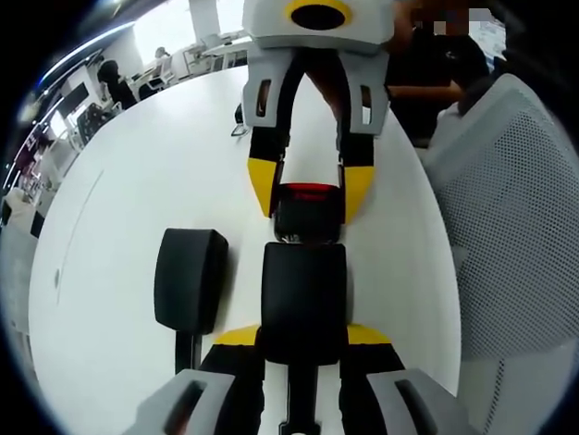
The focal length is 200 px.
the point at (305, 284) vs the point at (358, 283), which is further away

Looks like the point at (358, 283).

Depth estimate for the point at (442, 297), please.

I'd say 11.2 centimetres.

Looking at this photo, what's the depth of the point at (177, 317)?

10.4 centimetres from the camera.

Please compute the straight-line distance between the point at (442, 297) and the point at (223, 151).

My estimate is 26.6 centimetres.

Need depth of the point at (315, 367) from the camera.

Close to 9.1 centimetres.

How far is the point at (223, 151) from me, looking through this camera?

About 21.4 centimetres from the camera.

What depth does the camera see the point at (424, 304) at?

About 11.3 centimetres.

